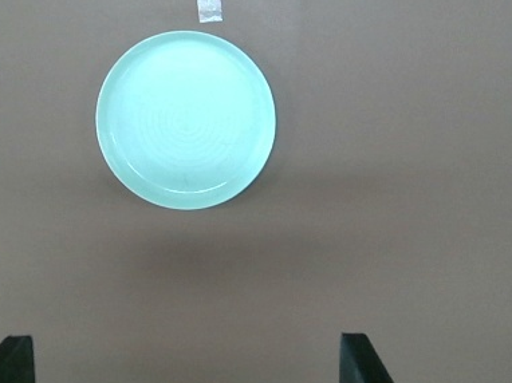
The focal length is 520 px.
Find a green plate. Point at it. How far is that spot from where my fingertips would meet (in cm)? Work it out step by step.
Where the fingertips would meet: pixel (187, 346), depth ≈ 16.4 cm
Green plate: pixel (184, 105), depth ≈ 54.3 cm
Forward = object depth - fingertip depth = 54.3 - 16.4 = 37.9 cm
Right of the fingertips ≈ -2.7 cm
Down from the fingertips ≈ -10.9 cm
Straight-line distance = √(forward² + right² + down²) = √(37.9² + (-2.7)² + (-10.9)²) = 39.5 cm
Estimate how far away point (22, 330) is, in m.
0.594
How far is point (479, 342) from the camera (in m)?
0.581
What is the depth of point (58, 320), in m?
0.590
